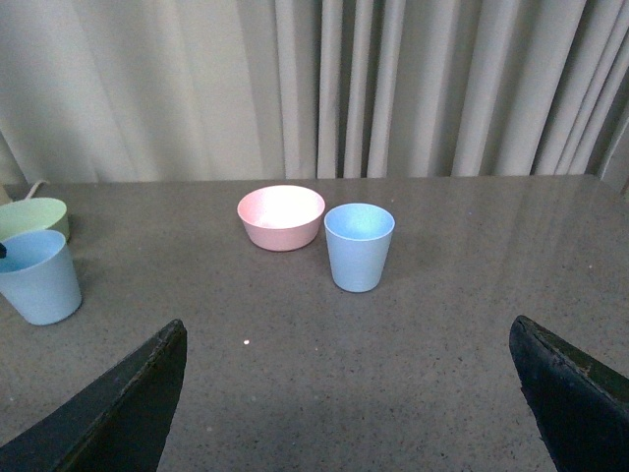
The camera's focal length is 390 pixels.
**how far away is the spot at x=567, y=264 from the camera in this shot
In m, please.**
0.498 m

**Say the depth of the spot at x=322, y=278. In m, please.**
0.479 m

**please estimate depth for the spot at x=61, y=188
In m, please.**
0.707 m

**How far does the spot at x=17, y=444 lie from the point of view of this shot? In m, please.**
0.060 m

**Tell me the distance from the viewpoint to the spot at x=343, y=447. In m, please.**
0.304 m

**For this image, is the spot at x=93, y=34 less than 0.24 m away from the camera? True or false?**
false

